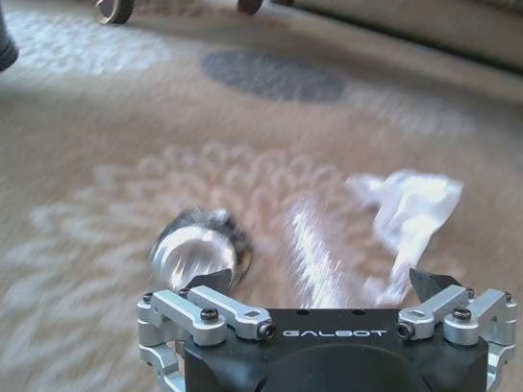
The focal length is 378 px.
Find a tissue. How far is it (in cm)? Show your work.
Location: (408, 209)
Edge pixels: (375, 235), (457, 204)
Size in pixels = √((457 − 375)² + (235 − 204)²) = 88 px
Real size ≈ 10.3 cm
Distance = focal length × real size / size in pixels = 378 × 10.3 / 88 = 44.2 cm
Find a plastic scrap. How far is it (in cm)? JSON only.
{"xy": [312, 249], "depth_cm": 39.9}
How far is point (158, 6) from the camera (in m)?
1.30
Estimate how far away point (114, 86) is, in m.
0.66
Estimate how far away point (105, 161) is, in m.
0.46
